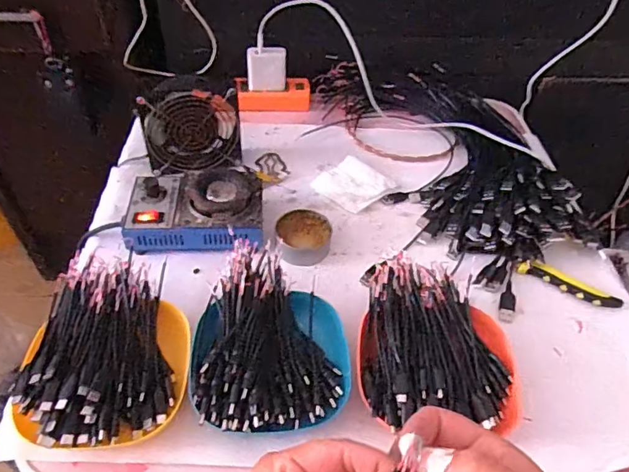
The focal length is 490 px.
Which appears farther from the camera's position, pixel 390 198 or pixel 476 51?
pixel 476 51

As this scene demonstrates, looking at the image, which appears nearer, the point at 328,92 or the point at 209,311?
the point at 209,311

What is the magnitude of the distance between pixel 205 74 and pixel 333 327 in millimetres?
446

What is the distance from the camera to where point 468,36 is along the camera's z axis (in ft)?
2.429

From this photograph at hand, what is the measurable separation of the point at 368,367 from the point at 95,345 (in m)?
0.239

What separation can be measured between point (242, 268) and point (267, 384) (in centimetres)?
11.8

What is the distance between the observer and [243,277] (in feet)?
1.520

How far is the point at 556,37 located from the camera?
701 millimetres

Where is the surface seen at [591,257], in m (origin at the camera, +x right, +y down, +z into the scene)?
(0.312, 0.025, 0.563)

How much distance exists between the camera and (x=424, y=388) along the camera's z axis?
40.7 centimetres

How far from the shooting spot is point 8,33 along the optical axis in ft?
2.377

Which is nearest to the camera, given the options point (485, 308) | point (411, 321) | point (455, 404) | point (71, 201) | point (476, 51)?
point (455, 404)

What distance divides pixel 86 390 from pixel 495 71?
2.253 ft

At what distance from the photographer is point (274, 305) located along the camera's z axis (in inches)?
18.08

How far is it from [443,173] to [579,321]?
0.245 metres

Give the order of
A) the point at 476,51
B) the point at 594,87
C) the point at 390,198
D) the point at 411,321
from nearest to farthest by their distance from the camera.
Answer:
the point at 411,321, the point at 390,198, the point at 476,51, the point at 594,87

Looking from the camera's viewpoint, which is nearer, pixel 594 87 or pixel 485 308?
pixel 485 308

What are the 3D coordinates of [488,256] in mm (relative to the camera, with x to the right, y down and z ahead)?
(196, 23, 560)

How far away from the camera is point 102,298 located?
1.484 ft

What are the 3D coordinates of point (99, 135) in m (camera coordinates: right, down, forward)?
(-0.401, -0.187, 0.906)

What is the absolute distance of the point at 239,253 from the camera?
0.482 m

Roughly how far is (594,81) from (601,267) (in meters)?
0.434

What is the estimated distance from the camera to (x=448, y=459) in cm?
24.2
